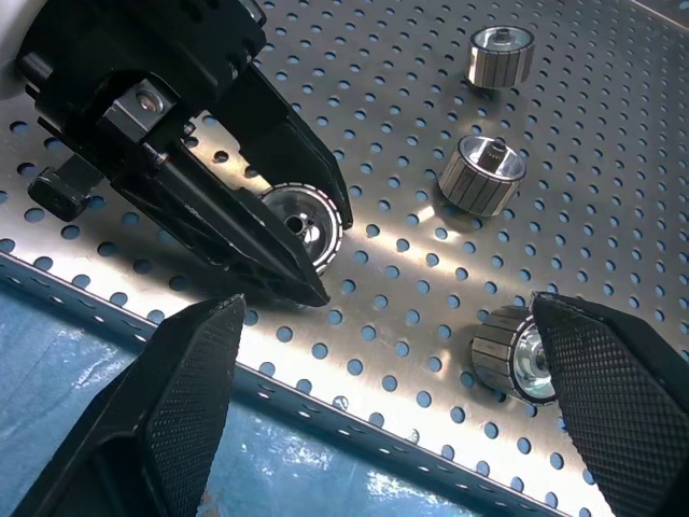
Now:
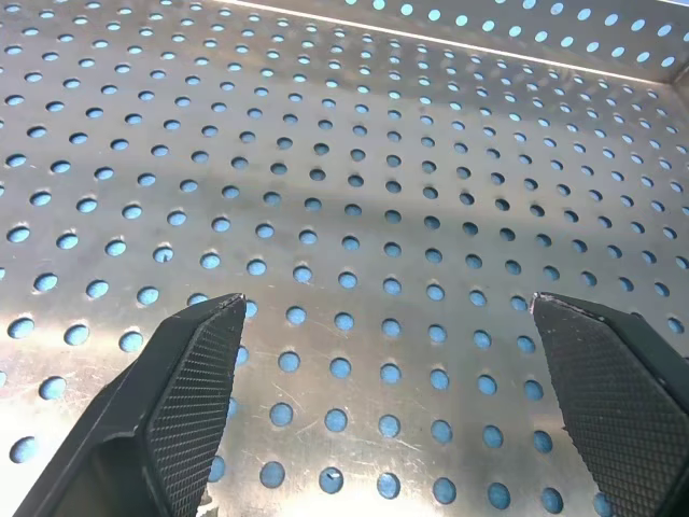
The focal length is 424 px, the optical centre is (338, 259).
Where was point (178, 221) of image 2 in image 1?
out of view
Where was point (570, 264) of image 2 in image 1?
[575, 89]
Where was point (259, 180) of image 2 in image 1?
out of view
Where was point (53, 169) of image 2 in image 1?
out of view
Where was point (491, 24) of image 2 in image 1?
out of view
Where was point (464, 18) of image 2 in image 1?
out of view
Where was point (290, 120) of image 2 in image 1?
out of view
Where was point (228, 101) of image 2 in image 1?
out of view
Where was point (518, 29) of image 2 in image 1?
out of view
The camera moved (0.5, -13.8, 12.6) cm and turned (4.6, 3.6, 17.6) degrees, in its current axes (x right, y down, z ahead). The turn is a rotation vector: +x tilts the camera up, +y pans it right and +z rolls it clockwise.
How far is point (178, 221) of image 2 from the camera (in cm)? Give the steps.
Match in image 1: out of view, so can't triangulate
Depth ≈ 17.0 cm
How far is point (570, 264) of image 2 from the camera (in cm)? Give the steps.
Match in image 1: (575, 89)
Lens distortion: small
Without the rotation = (575, 89) rotated by (-4.6, -3.6, -17.6) degrees = (482, 76)
Parallax in y = 76 - 264 = -188 px
Pixels from centre = 76 - 259 = -183 px
Depth = (focal length × move down - pixels from centre × move ahead) / parallax = (424 × (-13.8) - (-183) × 12.6) / (-188) = (-5851.2 - (-2305.8)) / (-188) = -3545.4 / (-188) = 18.9 cm
